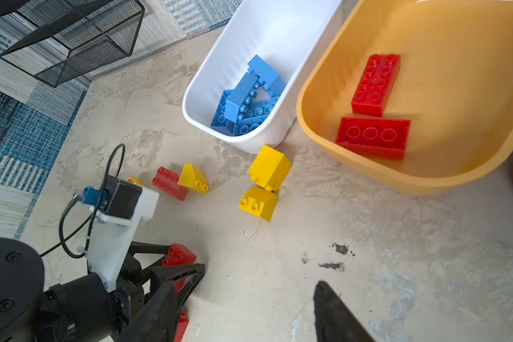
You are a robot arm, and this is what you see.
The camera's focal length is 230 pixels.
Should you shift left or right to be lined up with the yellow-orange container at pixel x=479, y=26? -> right
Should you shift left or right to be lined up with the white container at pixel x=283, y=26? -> right
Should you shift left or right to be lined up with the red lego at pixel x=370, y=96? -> right
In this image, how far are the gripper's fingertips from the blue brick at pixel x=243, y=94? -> about 0.25 m
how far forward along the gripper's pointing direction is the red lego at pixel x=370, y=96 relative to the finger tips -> about 0.19 m
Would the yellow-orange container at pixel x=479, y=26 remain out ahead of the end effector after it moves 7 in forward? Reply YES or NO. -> YES
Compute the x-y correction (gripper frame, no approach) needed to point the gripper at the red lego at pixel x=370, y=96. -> 0.14 m to the right, then 0.04 m up
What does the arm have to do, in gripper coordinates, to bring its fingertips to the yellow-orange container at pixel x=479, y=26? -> 0.25 m to the right, then 0.10 m up, then 0.21 m forward
